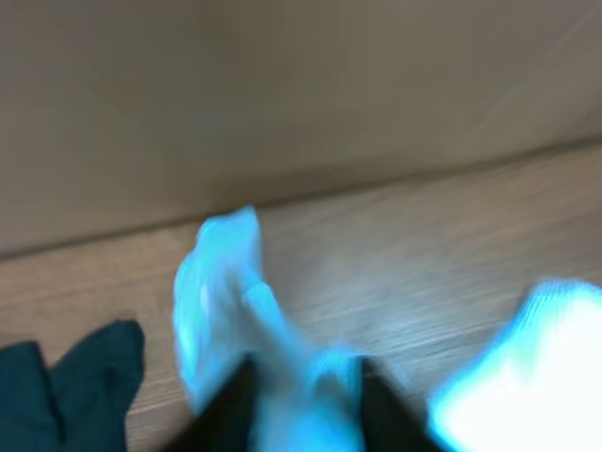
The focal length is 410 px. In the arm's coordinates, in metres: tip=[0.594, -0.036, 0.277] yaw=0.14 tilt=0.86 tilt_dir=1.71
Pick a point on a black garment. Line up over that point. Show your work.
Black garment: pixel (8, 407)
Where the gripper would land: (305, 392)
Offset right in the image ≈ -0.249 m
Offset up in the image ≈ -0.014 m
Image right, in the arm's axes = (cos(yaw), sin(yaw)) = (cos(0.14), sin(0.14)) = (0.990, 0.140)
Image up, in the arm's axes = (-sin(yaw), cos(yaw)) = (-0.140, 0.990)
Move = offset right · image right + offset up · image up = -0.249 · (0.990, 0.140) + (-0.014) · (-0.140, 0.990) = (-0.245, -0.049) m
Goal = tip + move = (0.594, -0.036) + (-0.245, -0.049) = (0.349, -0.085) m
Distance to move = √((-0.245)² + (-0.049)²) = 0.250 m
Lined up already (within 0.02 m)? 0.250 ≥ 0.02, so no
